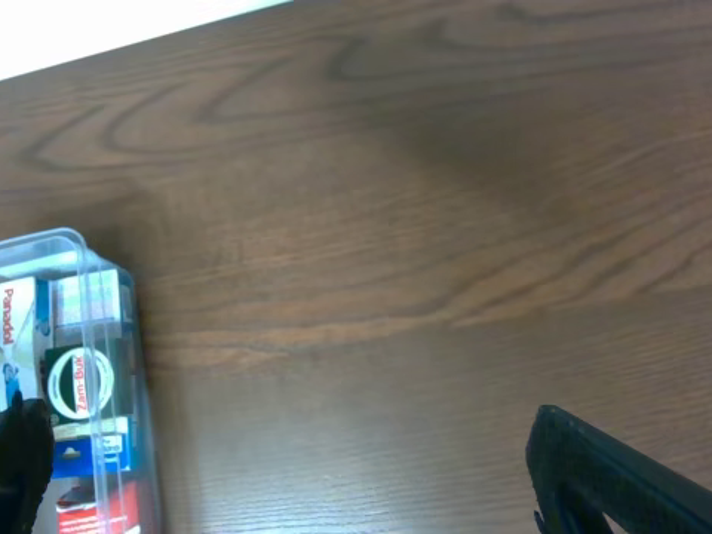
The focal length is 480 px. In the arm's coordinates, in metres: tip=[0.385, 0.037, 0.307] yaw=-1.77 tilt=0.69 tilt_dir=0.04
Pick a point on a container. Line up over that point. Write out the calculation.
Container: at (34, 298)
Going straight down, the gripper lands at: (363, 397)
Offset right in the image ≈ -0.267 m
Offset up in the image ≈ 0.078 m
Image right, in the arm's axes = (cos(yaw), sin(yaw)) = (cos(-1.77), sin(-1.77)) = (-0.198, -0.980)
Image up, in the arm's axes = (-sin(yaw), cos(yaw)) = (0.980, -0.198)
Move = offset right × image right + offset up × image up = -0.267 × (-0.198, -0.980) + 0.078 × (0.980, -0.198) = (0.129, 0.246) m
Goal = tip + move = (0.385, 0.037) + (0.129, 0.246) = (0.514, 0.283) m
Length of the move = √(0.129² + 0.246²) = 0.278 m
Lined up before the move (within 0.02 m)? 0.278 ≥ 0.02, so no
